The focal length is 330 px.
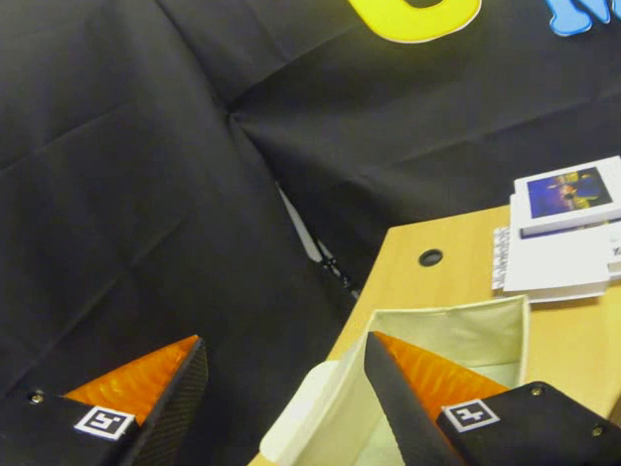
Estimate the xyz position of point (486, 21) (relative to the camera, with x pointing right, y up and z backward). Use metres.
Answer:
(0.380, 0.486, -0.457)

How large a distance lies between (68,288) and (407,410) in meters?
0.678

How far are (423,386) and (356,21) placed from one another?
0.779 m

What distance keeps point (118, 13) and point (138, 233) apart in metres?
0.735

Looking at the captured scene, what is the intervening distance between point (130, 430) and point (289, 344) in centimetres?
93.7

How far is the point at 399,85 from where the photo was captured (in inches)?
25.82

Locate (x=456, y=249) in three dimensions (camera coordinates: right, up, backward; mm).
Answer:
(308, -44, -640)

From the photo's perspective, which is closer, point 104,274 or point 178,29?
point 104,274

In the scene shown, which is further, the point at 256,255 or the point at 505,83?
the point at 256,255

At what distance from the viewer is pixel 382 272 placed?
73.4 cm

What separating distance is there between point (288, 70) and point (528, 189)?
0.649m

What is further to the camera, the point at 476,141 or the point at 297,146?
the point at 297,146

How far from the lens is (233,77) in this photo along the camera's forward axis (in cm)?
80.5

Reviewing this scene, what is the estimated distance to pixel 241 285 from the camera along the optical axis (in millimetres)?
848

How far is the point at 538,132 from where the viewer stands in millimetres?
566

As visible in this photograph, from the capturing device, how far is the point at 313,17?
0.613 meters

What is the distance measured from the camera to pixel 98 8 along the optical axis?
0.548 metres

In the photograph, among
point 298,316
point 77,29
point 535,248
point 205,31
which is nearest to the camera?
point 535,248

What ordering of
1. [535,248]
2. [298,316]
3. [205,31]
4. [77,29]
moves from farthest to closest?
[298,316] > [205,31] > [77,29] > [535,248]

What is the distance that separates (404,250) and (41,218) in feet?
2.631

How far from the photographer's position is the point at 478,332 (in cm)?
33.7

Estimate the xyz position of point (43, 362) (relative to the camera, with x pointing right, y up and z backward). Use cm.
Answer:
(-52.8, -31.8, -44.2)

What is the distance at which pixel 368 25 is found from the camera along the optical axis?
58.0cm
